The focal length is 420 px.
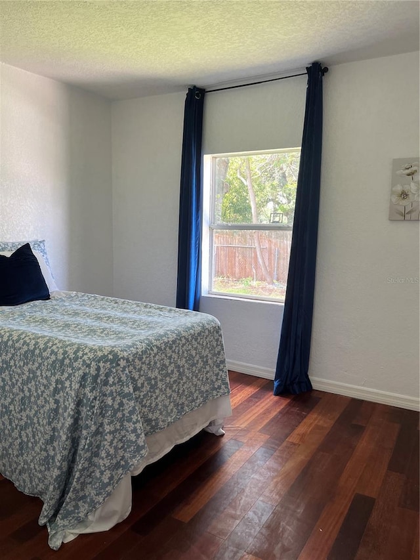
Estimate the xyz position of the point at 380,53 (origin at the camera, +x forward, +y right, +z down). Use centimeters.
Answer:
(286, 117, -155)

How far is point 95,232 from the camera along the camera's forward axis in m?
4.11

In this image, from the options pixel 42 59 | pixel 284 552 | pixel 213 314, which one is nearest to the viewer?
pixel 284 552

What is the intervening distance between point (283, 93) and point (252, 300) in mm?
1712

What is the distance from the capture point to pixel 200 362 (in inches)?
93.2

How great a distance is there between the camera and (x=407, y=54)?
9.30 ft

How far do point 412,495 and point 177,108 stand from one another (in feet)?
11.2

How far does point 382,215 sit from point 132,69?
2.20 m

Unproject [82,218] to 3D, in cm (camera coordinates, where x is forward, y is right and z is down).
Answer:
(396, -121, -58)

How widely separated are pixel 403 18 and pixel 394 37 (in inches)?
10.4

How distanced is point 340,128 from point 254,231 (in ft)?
3.51

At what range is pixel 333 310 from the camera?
3275mm

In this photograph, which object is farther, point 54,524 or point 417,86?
point 417,86

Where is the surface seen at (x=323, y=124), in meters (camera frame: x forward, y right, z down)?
(3.18, 0.87, -1.18)

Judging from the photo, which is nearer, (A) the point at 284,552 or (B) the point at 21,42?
(A) the point at 284,552

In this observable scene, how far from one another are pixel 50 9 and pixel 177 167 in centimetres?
172

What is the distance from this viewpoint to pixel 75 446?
5.87 ft

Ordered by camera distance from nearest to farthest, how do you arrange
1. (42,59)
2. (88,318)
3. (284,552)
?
(284,552)
(88,318)
(42,59)

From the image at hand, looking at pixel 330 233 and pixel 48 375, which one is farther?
pixel 330 233

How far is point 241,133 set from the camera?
3.52 metres

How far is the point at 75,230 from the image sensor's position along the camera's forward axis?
3.91 m

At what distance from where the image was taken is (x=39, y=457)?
1924 millimetres

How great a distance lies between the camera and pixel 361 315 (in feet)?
10.4
